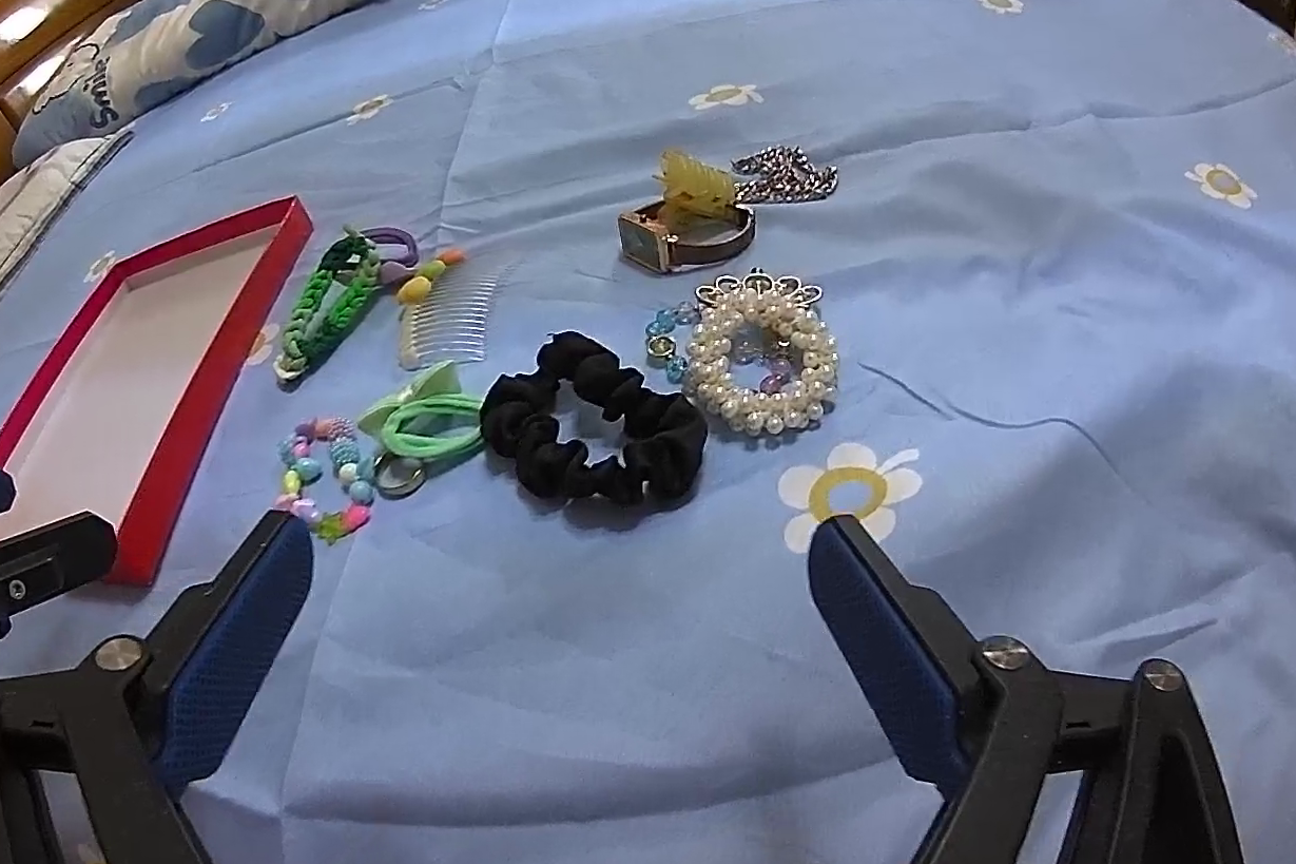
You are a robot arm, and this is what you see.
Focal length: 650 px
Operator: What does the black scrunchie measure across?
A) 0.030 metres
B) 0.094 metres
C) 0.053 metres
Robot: C
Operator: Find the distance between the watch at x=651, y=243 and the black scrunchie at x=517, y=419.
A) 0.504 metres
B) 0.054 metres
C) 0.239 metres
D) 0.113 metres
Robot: D
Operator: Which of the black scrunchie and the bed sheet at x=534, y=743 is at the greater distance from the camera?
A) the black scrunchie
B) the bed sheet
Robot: A
